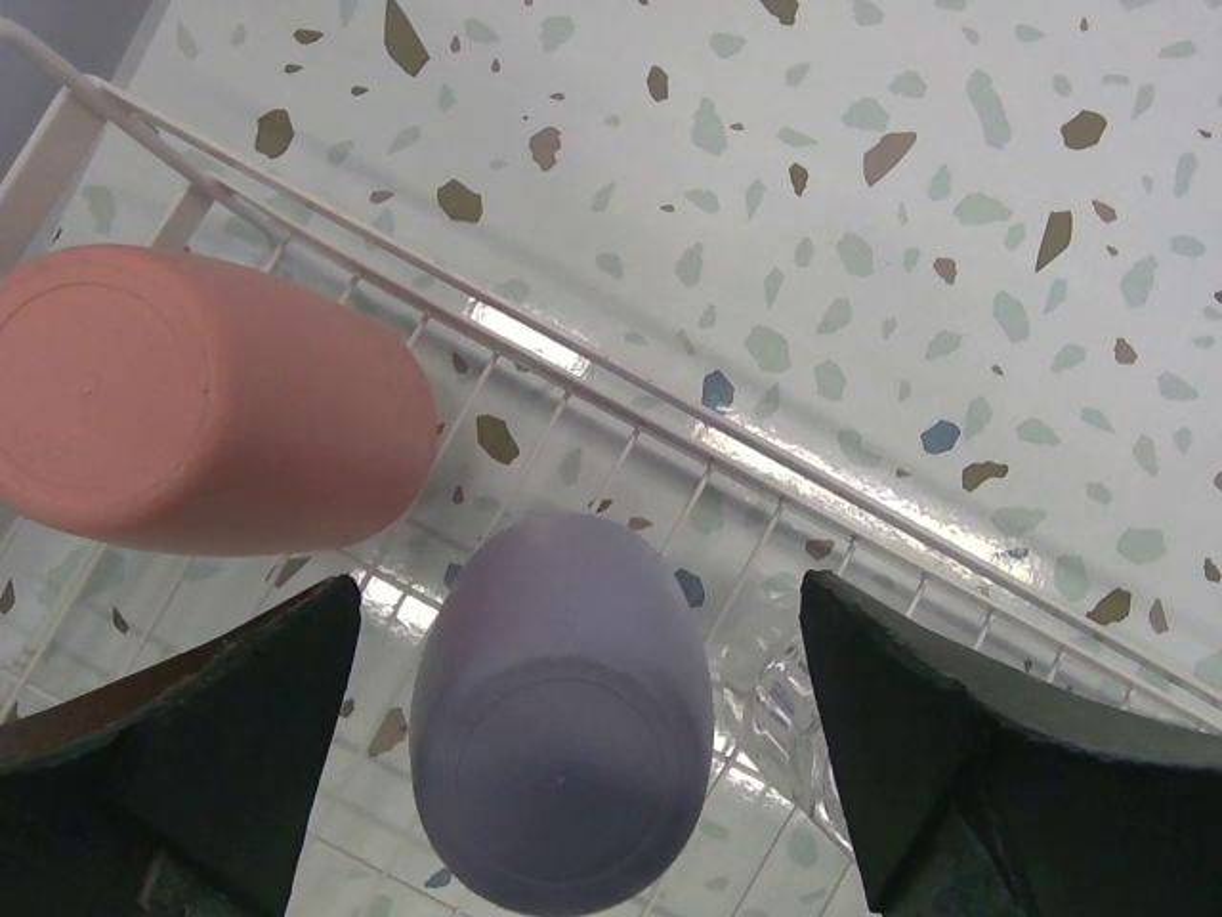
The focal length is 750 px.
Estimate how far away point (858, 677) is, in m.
0.116
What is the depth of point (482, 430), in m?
0.282
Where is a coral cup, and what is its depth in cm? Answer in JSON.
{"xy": [193, 402], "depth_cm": 13.0}
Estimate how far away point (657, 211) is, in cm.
28.5
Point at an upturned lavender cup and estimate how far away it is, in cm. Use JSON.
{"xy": [558, 717], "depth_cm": 13.0}
